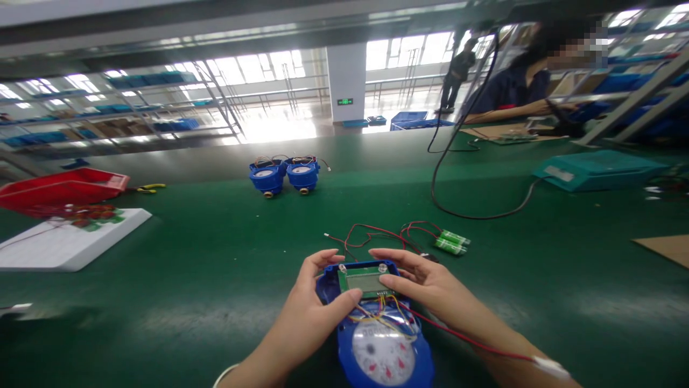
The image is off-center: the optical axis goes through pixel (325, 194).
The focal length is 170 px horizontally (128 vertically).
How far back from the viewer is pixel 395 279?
0.646ft

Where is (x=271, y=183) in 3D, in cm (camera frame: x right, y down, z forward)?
(-15.9, -4.4, 50.7)

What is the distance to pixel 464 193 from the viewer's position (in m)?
0.468

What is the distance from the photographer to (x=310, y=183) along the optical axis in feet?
1.727

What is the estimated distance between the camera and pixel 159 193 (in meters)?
0.639

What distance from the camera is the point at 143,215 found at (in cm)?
48.7

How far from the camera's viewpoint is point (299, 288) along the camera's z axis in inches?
7.69

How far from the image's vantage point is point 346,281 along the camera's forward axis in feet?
0.706

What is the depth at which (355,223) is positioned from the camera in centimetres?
41.0

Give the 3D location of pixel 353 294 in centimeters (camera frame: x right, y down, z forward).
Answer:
(3.1, 14.6, 19.1)

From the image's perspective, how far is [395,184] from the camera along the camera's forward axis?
547mm
